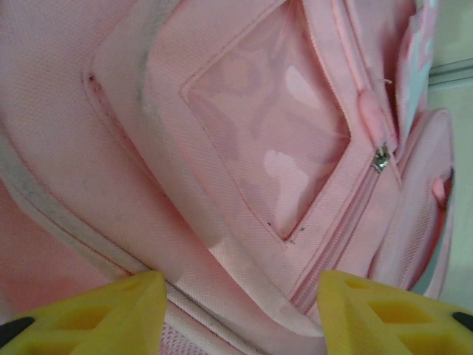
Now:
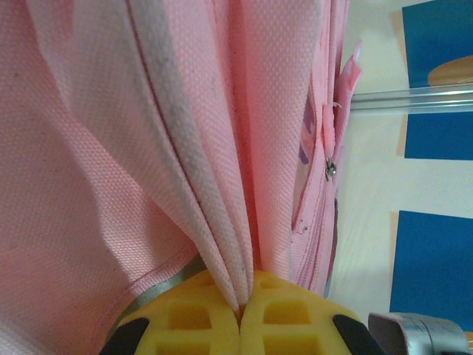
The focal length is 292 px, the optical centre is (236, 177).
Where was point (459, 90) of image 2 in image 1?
out of view
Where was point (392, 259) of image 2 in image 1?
out of view
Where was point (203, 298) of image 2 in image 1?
on the gripper
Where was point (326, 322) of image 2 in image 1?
on the gripper
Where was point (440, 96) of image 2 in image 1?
out of view
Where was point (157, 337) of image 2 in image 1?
on the gripper
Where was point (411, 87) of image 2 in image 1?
out of view
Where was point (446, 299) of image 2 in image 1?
out of view
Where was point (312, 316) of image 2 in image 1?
on the gripper
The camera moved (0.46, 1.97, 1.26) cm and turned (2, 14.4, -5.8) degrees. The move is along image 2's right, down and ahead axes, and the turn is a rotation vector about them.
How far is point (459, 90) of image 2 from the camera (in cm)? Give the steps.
Same point in image 1: out of view, so can't triangulate
Depth by eye ≈ 55.4 cm
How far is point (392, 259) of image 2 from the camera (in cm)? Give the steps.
Same point in image 1: out of view, so can't triangulate
Depth by eye ≈ 59.1 cm
